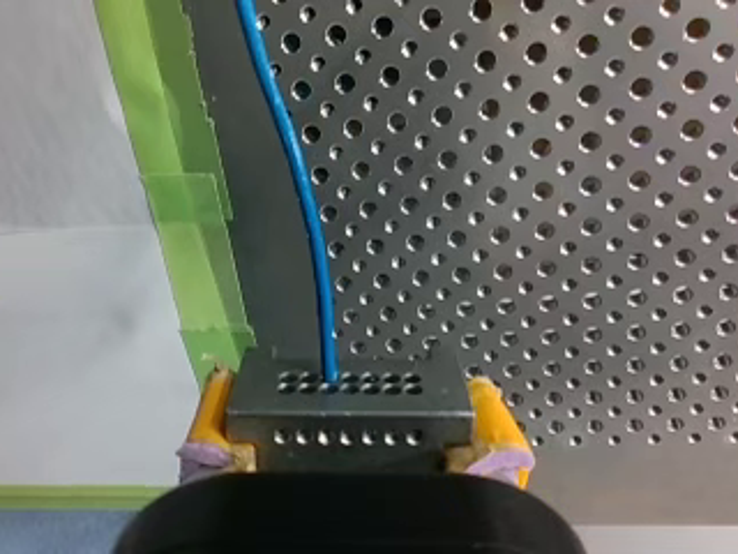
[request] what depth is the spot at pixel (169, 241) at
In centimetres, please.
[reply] About 35.7 centimetres.
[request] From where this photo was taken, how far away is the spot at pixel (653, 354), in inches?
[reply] About 13.7 inches.
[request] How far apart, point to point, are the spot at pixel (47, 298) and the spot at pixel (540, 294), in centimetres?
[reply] About 27.5 centimetres.
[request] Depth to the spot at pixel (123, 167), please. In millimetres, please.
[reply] About 341 millimetres.
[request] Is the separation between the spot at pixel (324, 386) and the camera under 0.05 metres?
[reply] Nope.
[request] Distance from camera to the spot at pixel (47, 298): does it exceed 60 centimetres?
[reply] Nope.
